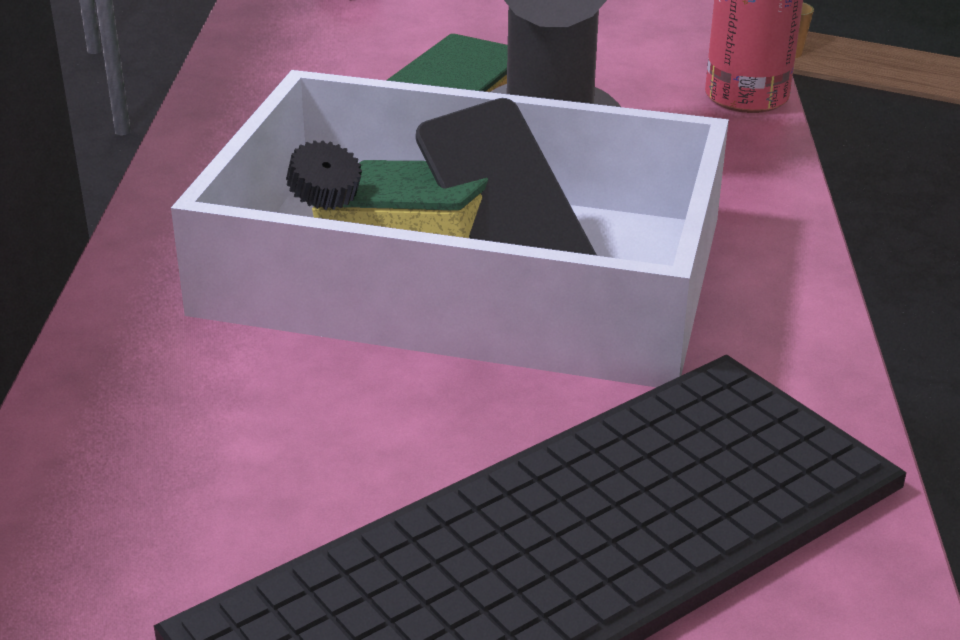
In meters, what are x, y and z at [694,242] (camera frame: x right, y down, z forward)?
(0.120, -0.043, 0.806)

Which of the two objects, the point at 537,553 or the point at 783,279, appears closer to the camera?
the point at 537,553

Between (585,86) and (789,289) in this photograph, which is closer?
(789,289)

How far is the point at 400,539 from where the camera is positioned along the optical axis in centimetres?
68.8

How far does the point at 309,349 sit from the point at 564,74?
28.6 centimetres

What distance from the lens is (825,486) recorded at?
2.383 ft

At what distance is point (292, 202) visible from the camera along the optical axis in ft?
3.241

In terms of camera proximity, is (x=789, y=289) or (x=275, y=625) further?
(x=789, y=289)

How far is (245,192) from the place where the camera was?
916 millimetres

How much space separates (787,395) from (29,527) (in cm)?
40.3

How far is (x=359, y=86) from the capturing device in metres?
0.978

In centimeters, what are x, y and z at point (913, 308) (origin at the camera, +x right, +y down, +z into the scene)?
(63.7, -1.7, 212.3)

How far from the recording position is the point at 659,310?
79.1 cm

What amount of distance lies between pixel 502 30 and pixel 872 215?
4.159ft

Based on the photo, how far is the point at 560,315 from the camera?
808 millimetres

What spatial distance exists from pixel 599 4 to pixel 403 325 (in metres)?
0.269

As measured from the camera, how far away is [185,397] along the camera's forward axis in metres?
0.808
